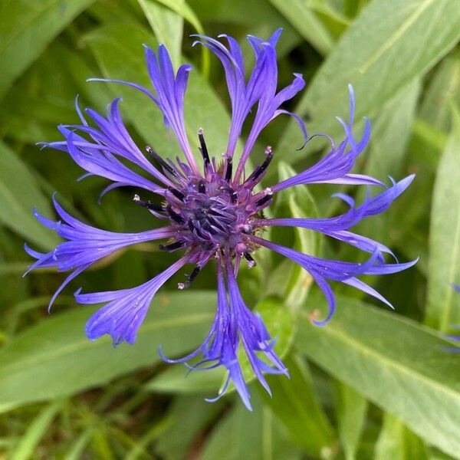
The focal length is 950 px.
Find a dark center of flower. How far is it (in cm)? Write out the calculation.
Location: (211, 208)
Edges: (148, 151), (252, 248)
Apparent span = √((252 - 148)² + (248 - 151)²) = 142 px
Actual span ≈ 2.2 cm
Depth = focal length · actual span / apparent span = 950 · 2.2 / 142 = 14.7 cm
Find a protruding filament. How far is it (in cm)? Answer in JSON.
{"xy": [204, 149], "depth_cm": 15.3}
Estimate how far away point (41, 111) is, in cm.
20.8
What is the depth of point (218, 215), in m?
0.140
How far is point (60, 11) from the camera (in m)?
0.179
